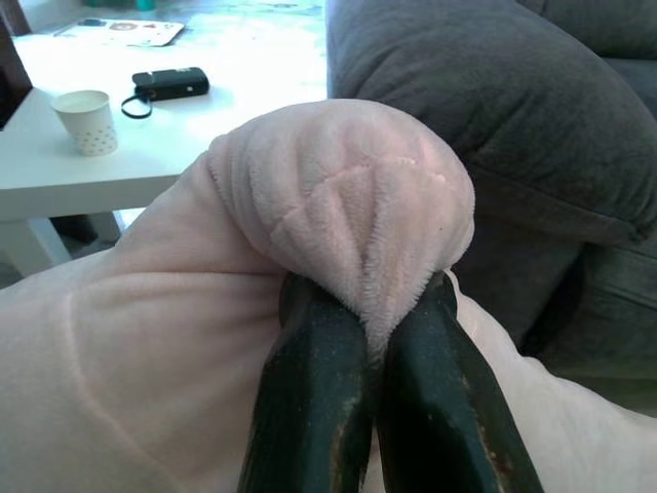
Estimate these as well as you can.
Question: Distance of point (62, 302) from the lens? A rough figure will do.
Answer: 11 cm.

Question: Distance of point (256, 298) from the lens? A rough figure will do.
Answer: 11 cm.

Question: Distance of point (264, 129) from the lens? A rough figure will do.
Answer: 9 cm.

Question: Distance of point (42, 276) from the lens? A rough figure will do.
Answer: 13 cm.

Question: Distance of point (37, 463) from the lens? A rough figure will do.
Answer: 10 cm.

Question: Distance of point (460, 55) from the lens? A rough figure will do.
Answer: 26 cm.

